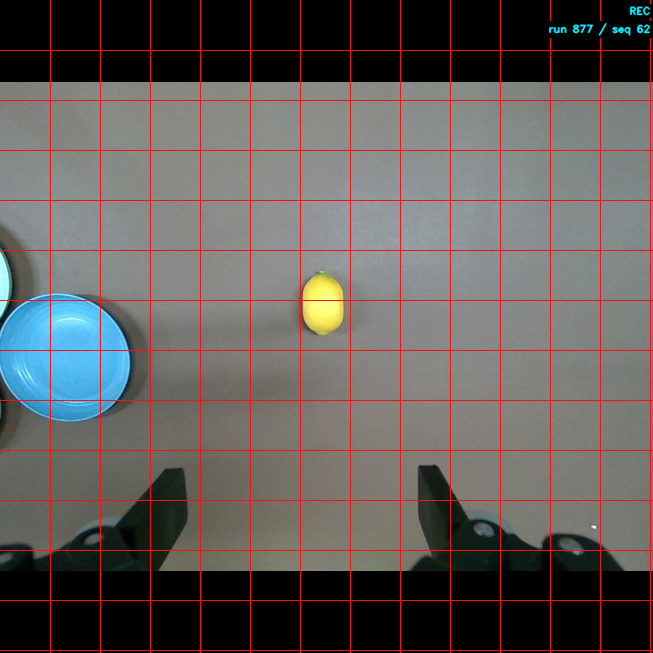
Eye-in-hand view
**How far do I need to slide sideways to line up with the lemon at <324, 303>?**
0.8 cm to the right

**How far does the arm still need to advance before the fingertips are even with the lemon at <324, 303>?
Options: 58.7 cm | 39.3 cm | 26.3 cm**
39.3 cm

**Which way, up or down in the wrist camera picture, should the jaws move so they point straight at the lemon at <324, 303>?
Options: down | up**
up

